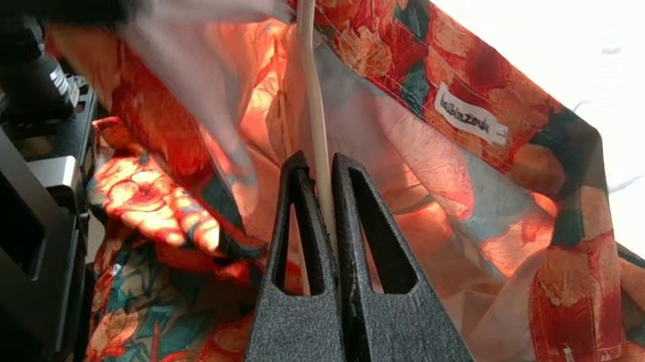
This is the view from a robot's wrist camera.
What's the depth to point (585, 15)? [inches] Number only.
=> 22.7
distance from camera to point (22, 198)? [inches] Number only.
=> 14.7
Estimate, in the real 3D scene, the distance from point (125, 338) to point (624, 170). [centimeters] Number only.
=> 48.7
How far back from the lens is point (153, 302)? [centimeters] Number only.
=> 37.2
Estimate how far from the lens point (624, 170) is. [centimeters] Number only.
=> 40.3
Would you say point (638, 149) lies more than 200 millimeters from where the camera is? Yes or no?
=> yes
